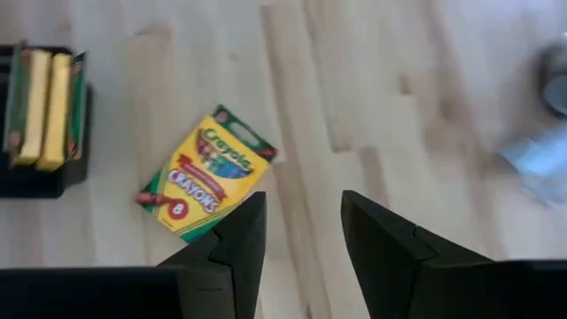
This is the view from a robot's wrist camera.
Operator: Tell me the sideways distance I'd have to cover to line up with the black basket located at <27, 182>. (in inches) Format: JSON Positive means right.
Robot: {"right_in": -7.4}
Operator: Say the depth of the yellow cardboard crayon box located at <201, 184>. (in inches) Format: JSON
Robot: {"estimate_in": 9.9}
Operator: Sideways, where's the yellow cardboard crayon box located at <201, 184> compared to the fingertips, in inches? Format: JSON Positive means right.
Robot: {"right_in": -3.2}
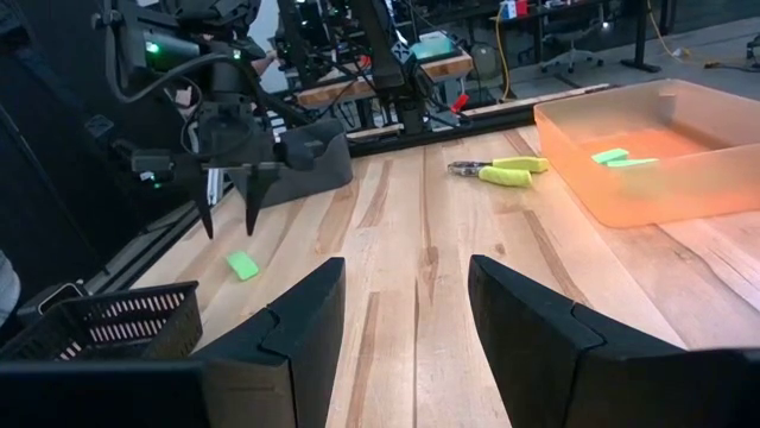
Operator: Tell me the sideways distance I'd have to cover to line up with the green block located at <244, 266>. (in inches) Format: JSON Positive means right.
Robot: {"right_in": -6.8}
Operator: Say the depth of the dark basket located at <135, 322>. (in inches) Format: JSON
Robot: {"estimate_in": 14.5}
Operator: Sideways, where's the dark basket located at <135, 322> compared to the fingertips, in inches? Format: JSON Use signs: + is right.
Robot: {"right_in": -9.6}
